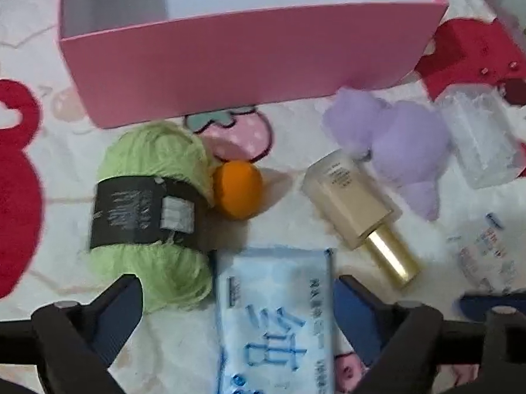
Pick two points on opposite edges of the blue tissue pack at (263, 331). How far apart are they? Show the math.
Actual size ~ 7.5 cm
Opposite edges: (218, 331), (334, 331)
Size in the image = 334 - 218 = 116 px
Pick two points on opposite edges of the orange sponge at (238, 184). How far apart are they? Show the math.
Actual size ~ 4.2 cm
Opposite edges: (238, 160), (240, 220)
Size in the image = sqrt((240 - 238)**2 + (220 - 160)**2) = 60 px
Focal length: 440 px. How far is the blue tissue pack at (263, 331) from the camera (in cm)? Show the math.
Distance = focal length * actual size / size in the image = 440 * 7.5 / 116 = 28.4 cm
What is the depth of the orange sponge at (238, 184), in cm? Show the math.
Distance = focal length * actual size / size in the image = 440 * 4.2 / 60 = 30.8 cm
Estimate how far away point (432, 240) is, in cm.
31.8
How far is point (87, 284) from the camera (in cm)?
28.9
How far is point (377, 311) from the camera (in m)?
0.110
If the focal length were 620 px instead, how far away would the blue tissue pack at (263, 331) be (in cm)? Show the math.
Distance = focal length * actual size / size in the image = 620 * 7.5 / 116 = 40.1 cm
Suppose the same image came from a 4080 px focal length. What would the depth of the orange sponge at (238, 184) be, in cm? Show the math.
Distance = focal length * actual size / size in the image = 4080 * 4.2 / 60 = 285.6 cm
